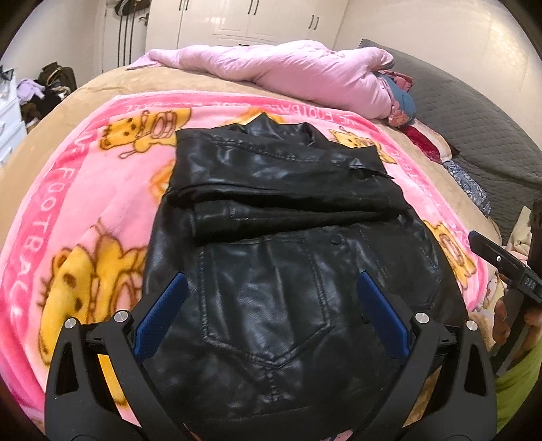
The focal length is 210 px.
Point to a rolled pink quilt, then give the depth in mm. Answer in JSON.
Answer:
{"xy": [287, 71], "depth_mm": 721}

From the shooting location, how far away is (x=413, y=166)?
59.1cm

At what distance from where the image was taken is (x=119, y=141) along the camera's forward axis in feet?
1.075

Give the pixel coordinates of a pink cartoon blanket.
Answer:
(68, 209)

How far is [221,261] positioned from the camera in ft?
0.703

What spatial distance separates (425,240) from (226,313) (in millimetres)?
351

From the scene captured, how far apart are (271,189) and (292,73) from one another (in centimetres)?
72.3

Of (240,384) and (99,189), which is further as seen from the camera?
(99,189)

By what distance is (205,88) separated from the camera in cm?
68.5

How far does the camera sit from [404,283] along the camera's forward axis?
0.237 m

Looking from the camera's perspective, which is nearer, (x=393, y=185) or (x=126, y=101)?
(x=393, y=185)

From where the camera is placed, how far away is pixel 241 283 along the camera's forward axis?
20.1cm

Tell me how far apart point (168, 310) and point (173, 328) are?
0.284 feet

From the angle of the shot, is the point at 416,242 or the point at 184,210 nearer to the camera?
the point at 184,210

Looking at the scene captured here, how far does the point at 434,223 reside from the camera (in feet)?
1.287

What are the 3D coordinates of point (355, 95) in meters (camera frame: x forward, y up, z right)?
(0.769, 0.540, 0.377)

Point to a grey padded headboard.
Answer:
(473, 111)

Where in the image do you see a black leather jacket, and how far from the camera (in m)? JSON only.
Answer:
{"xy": [278, 189], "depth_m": 0.279}

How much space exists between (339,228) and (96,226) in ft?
1.090

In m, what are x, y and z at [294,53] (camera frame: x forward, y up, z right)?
(0.672, 0.681, 0.097)

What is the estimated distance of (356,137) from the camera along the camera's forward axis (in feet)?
2.012
